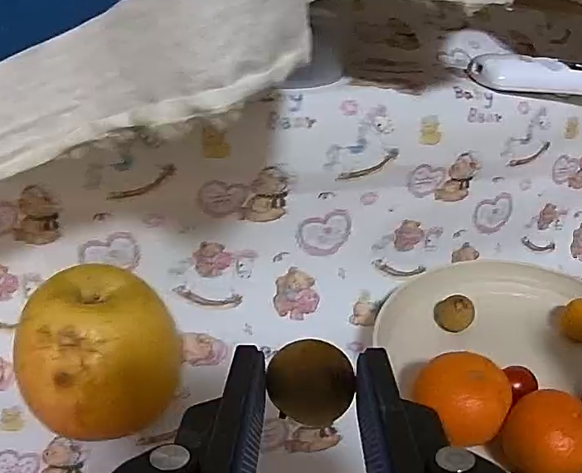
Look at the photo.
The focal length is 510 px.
**Question:** How far does pixel (113, 460) lie from the point of view of this shot?
a. 0.161 metres
b. 0.226 metres
**Answer:** b.

**Question:** What's the distance from my viewpoint to pixel (278, 319)?
a. 0.320 metres
b. 0.211 metres
**Answer:** a.

**Question:** What distance separates pixel (501, 230) from the camera?
a. 0.198 metres
b. 0.365 metres
**Answer:** b.

**Question:** Report the depth value at pixel (172, 239).
a. 0.138 metres
b. 0.066 metres
c. 0.031 metres
d. 0.290 metres
**Answer:** d.

**Question:** Pixel (172, 239) from pixel (157, 343), distance?
a. 0.054 metres
b. 0.077 metres
c. 0.027 metres
d. 0.038 metres
**Answer:** b.

**Question:** Along the viewing direction, how far away is pixel (157, 343)?
a. 2.047 metres
b. 0.231 metres
c. 0.477 metres
d. 0.989 metres
**Answer:** b.

